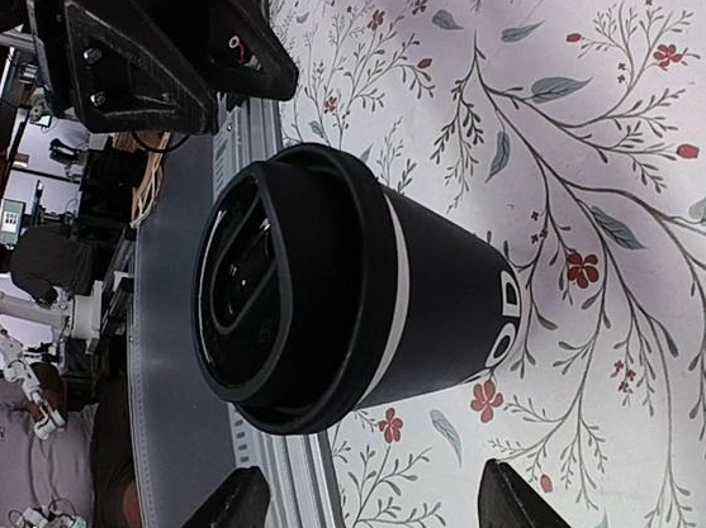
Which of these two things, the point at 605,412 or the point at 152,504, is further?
the point at 152,504

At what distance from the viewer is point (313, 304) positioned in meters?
0.099

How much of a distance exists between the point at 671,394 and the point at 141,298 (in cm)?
73.1

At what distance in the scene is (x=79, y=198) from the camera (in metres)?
3.245

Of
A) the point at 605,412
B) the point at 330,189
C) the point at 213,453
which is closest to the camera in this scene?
the point at 330,189

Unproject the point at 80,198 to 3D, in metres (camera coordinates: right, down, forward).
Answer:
(-2.390, -0.578, 3.249)

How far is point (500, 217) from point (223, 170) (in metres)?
0.351

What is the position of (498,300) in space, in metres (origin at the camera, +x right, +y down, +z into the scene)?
(0.052, 0.013, 0.149)

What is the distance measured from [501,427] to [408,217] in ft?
0.380

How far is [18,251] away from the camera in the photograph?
2246mm

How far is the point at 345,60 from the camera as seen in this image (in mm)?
319

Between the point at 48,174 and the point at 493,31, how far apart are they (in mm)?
4090

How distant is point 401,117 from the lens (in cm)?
25.9

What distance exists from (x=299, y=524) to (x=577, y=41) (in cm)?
34.7

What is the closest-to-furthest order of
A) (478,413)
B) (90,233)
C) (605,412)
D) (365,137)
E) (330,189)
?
1. (330,189)
2. (605,412)
3. (478,413)
4. (365,137)
5. (90,233)

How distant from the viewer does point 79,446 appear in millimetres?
862

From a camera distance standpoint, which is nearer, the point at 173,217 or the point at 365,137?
the point at 365,137

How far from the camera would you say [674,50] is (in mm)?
134

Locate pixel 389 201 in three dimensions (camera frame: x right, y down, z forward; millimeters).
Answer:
(10, -17, 114)

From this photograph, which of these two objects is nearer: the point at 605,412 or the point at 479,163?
the point at 605,412

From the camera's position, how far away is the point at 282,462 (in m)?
0.297

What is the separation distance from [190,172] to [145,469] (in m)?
0.463

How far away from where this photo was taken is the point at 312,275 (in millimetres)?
100
